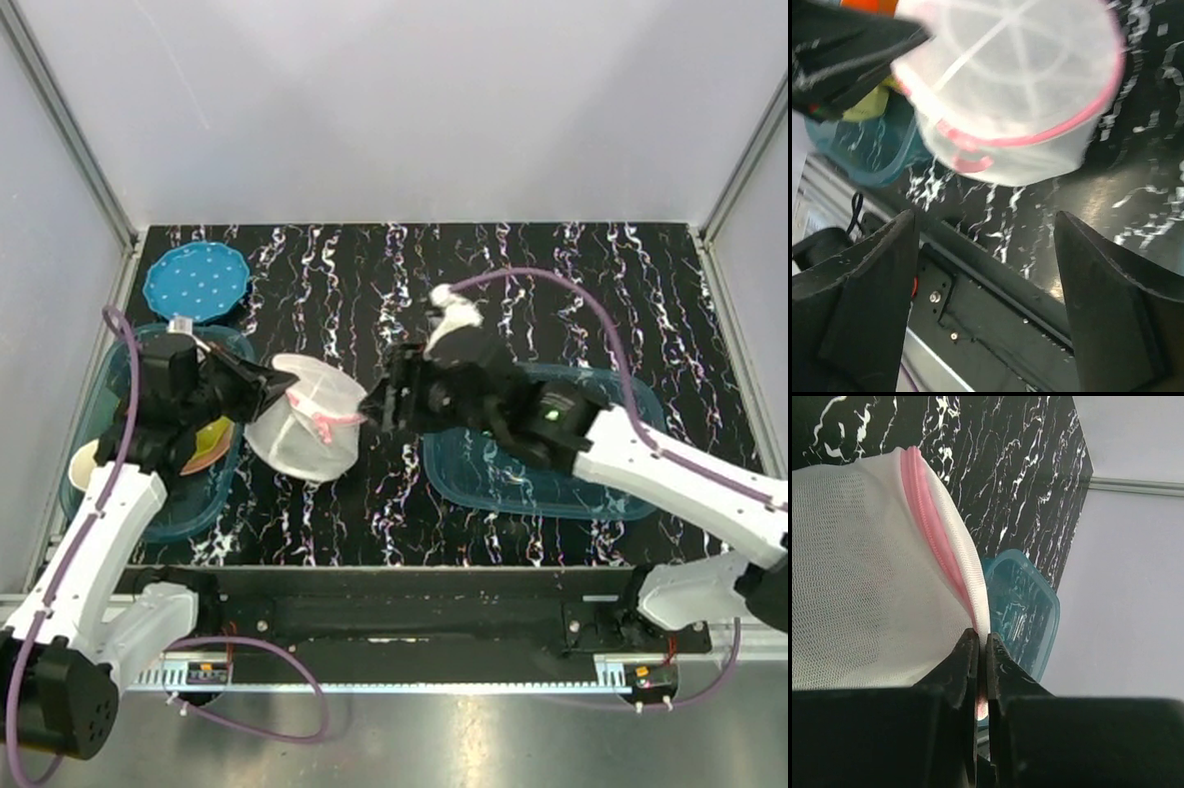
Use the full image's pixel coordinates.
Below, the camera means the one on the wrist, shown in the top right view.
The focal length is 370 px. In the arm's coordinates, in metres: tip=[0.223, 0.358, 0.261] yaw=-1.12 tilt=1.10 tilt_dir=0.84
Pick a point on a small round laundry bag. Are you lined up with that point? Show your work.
Small round laundry bag: pixel (1013, 65)
Spot straight below the gripper: (1141, 211)
Gap right in the picture ≈ -0.028 m
Gap up in the picture ≈ 0.093 m
Picture right, in the arm's axes = (cos(yaw), sin(yaw)) = (cos(-1.12), sin(-1.12)) = (0.436, -0.900)
Picture up, in the arm's axes = (-sin(yaw), cos(yaw)) = (0.900, 0.436)
Move = gap right · picture right + gap up · picture up = -0.028 · (0.436, -0.900) + 0.093 · (0.900, 0.436) = (0.071, 0.066) m
New position = tip + move = (0.223, 0.358) + (0.071, 0.066) = (0.294, 0.424) m
Length of the move = √(0.071² + 0.066²) = 0.097 m
Lined up (within 0.02 m)? 0.097 ≥ 0.02, so no
